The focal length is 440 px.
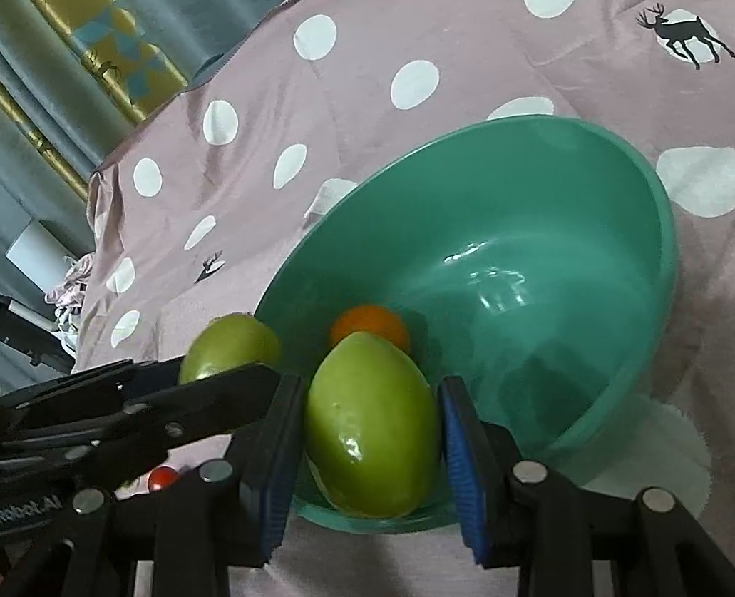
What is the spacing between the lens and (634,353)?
0.096 metres

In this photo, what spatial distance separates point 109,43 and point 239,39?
36.0cm

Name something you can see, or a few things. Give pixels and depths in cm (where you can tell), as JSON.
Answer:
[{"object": "bowl", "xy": [624, 212], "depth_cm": 16.6}, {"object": "orange", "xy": [368, 322]}]

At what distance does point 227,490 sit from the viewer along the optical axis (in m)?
0.075

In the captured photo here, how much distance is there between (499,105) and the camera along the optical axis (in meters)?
0.375

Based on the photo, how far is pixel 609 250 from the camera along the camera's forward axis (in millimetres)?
191

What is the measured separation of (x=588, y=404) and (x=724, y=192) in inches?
6.03

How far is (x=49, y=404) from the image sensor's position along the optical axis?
0.142 meters

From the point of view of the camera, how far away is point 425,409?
10.4cm

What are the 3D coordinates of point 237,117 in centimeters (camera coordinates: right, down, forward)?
(-20.1, -27.6, 61.1)

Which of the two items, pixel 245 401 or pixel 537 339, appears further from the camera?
pixel 537 339

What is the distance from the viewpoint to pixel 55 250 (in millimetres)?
1130

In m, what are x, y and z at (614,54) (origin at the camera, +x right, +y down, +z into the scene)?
(0.231, -0.225, 0.314)

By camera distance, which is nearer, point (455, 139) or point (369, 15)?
point (455, 139)

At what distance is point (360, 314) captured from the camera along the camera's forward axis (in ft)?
0.779

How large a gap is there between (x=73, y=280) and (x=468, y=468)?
1.000 metres

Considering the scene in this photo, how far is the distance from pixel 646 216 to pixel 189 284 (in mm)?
530

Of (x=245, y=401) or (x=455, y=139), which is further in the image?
(x=455, y=139)
